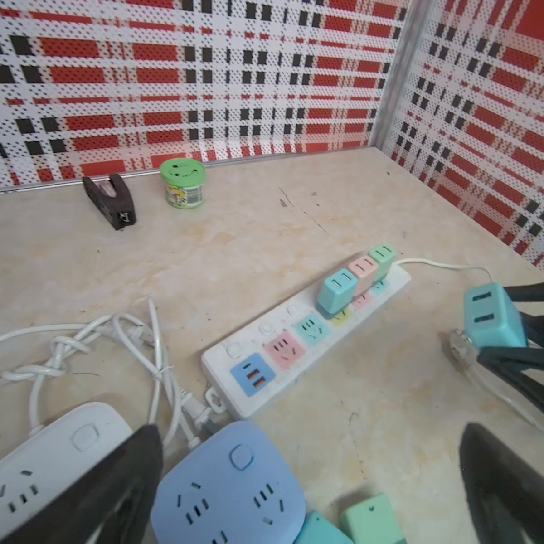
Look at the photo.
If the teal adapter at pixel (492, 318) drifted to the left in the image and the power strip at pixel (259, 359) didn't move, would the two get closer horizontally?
yes
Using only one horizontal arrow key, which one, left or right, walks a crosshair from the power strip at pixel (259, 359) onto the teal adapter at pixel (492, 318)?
right
